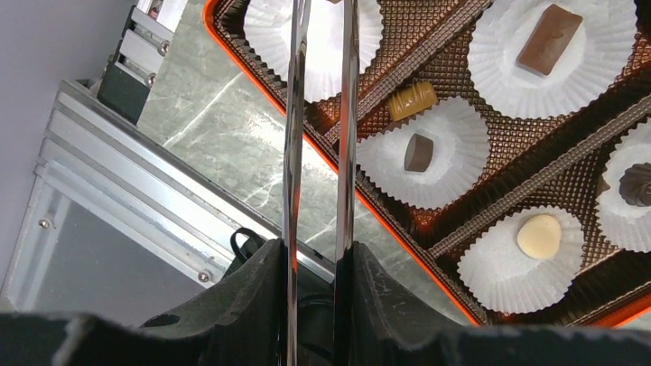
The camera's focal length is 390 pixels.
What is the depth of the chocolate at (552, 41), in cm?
23.2
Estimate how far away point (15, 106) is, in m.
0.30
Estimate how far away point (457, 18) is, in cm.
21.9
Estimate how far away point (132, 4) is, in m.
0.32
